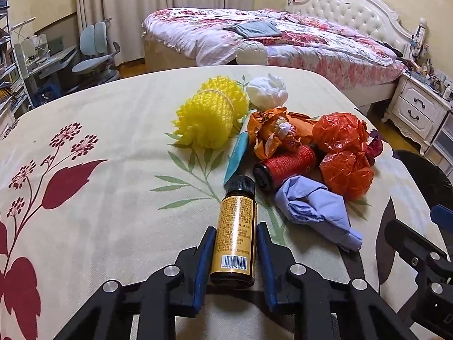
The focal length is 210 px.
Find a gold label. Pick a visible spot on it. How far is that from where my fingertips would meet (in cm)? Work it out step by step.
Where the fingertips would meet: at (234, 234), depth ~ 13.1 cm
Gold label: at (236, 233), depth ~ 10.5 cm
Forward = object depth - fingertip depth = 10.5 - 13.1 = -2.6 cm
Right of the fingertips ~ 0.1 cm
Down from the fingertips ~ -0.7 cm
Straight-line distance = sqrt(forward**2 + right**2 + down**2) = sqrt((-2.6)**2 + 0.1**2 + (-0.7)**2) = 2.7 cm
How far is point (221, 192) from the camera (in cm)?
15.7
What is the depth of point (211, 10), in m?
1.539
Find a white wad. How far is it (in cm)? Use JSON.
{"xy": [266, 91], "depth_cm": 21.1}
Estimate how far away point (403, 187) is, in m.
0.176
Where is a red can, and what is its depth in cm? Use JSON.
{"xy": [283, 168], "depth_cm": 14.6}
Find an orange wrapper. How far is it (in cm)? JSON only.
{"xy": [273, 130], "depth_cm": 15.0}
